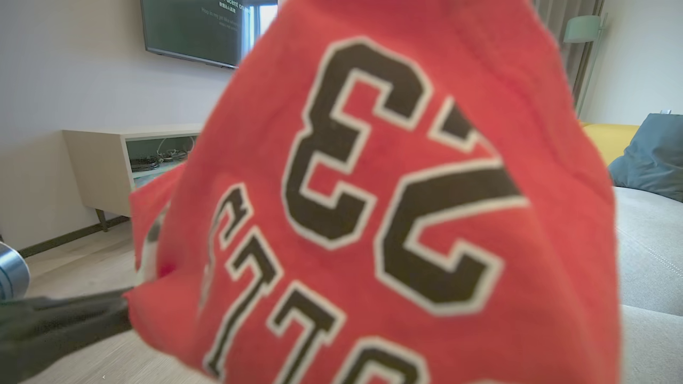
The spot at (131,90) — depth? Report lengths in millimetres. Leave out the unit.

1363

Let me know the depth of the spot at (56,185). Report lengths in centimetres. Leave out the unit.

113.4

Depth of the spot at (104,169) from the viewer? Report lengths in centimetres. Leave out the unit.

111.0

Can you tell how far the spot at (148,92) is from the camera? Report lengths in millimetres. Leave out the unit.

1443

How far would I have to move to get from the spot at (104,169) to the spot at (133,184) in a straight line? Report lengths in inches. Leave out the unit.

6.5

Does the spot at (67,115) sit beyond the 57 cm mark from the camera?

Yep.

